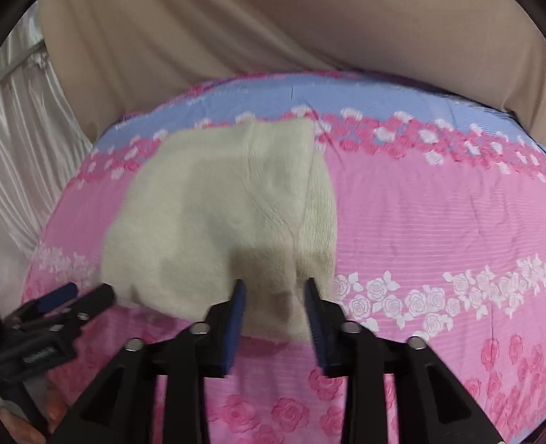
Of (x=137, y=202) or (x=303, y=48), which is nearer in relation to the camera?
(x=137, y=202)

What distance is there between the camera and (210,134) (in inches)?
9.96

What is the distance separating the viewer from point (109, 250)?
0.18 metres

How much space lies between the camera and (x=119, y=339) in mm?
182

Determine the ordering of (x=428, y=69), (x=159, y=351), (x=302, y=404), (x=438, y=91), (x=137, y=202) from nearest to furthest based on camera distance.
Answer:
(x=159, y=351)
(x=302, y=404)
(x=137, y=202)
(x=428, y=69)
(x=438, y=91)

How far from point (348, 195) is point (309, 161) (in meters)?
0.07

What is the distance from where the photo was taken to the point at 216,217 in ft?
0.57

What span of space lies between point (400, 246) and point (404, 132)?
0.21 meters

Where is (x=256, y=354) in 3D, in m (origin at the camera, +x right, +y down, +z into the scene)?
(-0.015, 0.116, 0.169)

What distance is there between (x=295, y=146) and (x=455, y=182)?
233mm

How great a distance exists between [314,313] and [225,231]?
0.10 meters

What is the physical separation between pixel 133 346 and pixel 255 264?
0.10 meters

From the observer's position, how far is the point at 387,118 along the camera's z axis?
0.31 m

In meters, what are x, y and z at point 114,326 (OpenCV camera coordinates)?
(-0.190, 0.121, 0.192)

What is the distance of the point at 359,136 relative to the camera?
0.29 meters

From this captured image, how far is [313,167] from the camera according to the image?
20.2 centimetres

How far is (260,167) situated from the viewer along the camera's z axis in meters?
0.20

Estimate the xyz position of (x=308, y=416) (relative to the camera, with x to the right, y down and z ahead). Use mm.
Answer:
(29, 162, 131)

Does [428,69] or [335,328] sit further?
[428,69]

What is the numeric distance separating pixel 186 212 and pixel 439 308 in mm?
254

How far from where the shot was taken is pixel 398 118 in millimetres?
310

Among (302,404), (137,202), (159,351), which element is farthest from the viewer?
(137,202)

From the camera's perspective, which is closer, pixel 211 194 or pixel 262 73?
pixel 211 194
